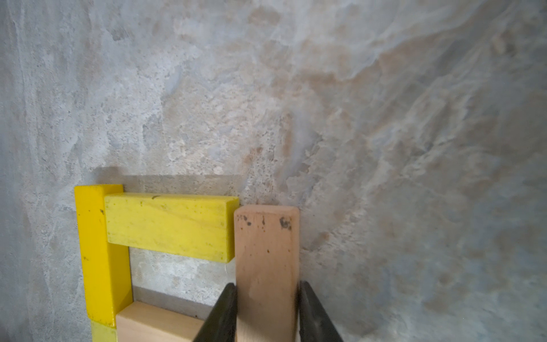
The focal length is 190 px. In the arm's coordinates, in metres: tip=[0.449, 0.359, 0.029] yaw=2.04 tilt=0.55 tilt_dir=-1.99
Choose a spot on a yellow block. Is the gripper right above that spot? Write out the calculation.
Yellow block: at (183, 225)
Going straight down, the gripper lands at: (266, 290)
Error right in the picture ≈ -0.045 m
Error up in the picture ≈ 0.028 m
Picture right, in the arm's axes = (cos(yaw), sin(yaw)) = (cos(2.04), sin(2.04)) = (-0.452, 0.892)
Picture up, in the arm's axes = (-sin(yaw), cos(yaw)) = (-0.892, -0.452)
Move = error right × picture right + error up × picture up = -0.045 × (-0.452, 0.892) + 0.028 × (-0.892, -0.452) = (-0.005, -0.053) m
Goal = tip + move = (0.449, 0.359) + (-0.005, -0.053) = (0.444, 0.306) m
Distance to move = √((-0.005)² + (-0.053)²) = 0.053 m
Lined up (within 0.02 m)? 0.053 ≥ 0.02, so no
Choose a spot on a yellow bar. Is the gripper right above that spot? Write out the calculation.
Yellow bar: at (99, 331)
Going straight down, the gripper lands at: (266, 290)
Error right in the picture ≈ -0.128 m
Error up in the picture ≈ -0.055 m
Picture right, in the arm's axes = (cos(yaw), sin(yaw)) = (cos(2.04), sin(2.04)) = (-0.452, 0.892)
Picture up, in the arm's axes = (-sin(yaw), cos(yaw)) = (-0.892, -0.452)
Move = error right × picture right + error up × picture up = -0.128 × (-0.452, 0.892) + (-0.055) × (-0.892, -0.452) = (0.107, -0.089) m
Goal = tip + move = (0.449, 0.359) + (0.107, -0.089) = (0.556, 0.270) m
Distance to move = √(0.107² + (-0.089)²) = 0.139 m
Lined up (within 0.02 m)? 0.139 ≥ 0.02, so no
